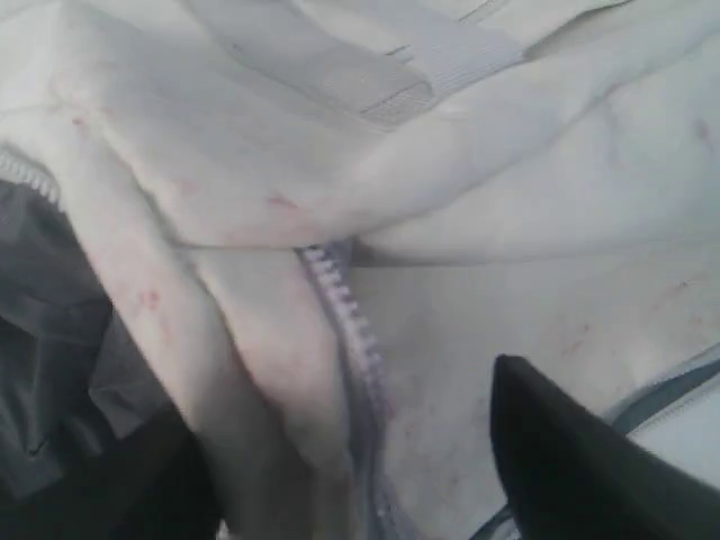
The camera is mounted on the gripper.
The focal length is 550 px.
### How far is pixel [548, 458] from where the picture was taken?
In camera coordinates, pixel [548, 458] has a depth of 3.5 in.

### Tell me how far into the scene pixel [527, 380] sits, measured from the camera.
The distance between the camera and pixel [527, 380] comes out to 4.0 in.

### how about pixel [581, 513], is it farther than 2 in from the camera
yes

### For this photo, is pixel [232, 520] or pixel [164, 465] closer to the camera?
Of pixel [232, 520] and pixel [164, 465], the shallower in depth is pixel [164, 465].

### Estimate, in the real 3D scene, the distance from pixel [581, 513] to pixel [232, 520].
The direct distance between pixel [581, 513] and pixel [232, 520] works out to 2.3 in.

